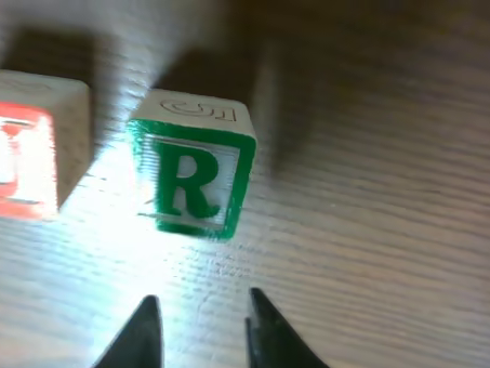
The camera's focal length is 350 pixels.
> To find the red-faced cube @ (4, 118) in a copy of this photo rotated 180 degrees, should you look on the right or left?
Right.
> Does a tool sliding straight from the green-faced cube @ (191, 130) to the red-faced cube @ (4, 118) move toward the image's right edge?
No.
